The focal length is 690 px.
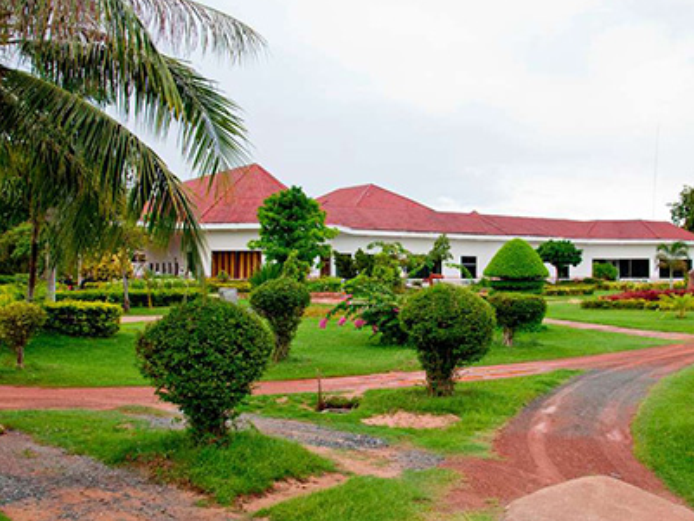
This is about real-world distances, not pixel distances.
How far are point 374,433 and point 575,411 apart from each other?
10.9 ft

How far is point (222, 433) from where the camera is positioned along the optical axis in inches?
281

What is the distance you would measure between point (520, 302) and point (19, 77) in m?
12.5

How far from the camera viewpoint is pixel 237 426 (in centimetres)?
834

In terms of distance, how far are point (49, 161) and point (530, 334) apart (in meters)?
14.3

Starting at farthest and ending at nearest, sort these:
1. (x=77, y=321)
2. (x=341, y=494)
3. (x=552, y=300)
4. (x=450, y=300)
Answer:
1. (x=552, y=300)
2. (x=77, y=321)
3. (x=450, y=300)
4. (x=341, y=494)

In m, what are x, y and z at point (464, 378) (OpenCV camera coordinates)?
(2.17, 2.15, 12.60)

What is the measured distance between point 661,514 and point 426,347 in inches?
205

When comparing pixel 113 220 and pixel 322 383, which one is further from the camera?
pixel 322 383

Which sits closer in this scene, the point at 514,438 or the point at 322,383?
the point at 514,438

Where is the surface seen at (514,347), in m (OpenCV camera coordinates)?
(4.08, 2.10, 16.55)

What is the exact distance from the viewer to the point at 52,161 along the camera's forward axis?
289 inches

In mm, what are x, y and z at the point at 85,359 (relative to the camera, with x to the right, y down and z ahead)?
(-5334, 2012, 14779)

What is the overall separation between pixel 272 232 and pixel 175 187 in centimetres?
2016

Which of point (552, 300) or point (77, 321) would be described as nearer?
point (77, 321)

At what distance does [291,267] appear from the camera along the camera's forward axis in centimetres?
2074

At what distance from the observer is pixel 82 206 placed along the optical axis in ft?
24.7

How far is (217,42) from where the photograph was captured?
6675mm

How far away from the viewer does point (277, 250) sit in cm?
2659

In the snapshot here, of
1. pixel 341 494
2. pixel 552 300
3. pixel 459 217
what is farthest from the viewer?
pixel 459 217

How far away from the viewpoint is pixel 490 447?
8059mm

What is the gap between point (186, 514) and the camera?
18.9 ft

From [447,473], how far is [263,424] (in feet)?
9.26
